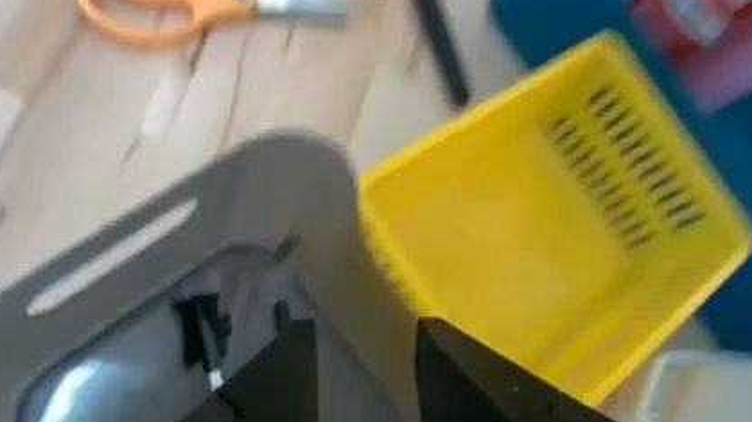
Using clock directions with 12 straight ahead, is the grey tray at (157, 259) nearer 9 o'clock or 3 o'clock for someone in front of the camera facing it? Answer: 3 o'clock
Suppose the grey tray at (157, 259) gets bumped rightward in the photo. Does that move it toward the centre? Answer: yes
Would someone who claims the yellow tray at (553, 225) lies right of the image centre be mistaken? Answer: no
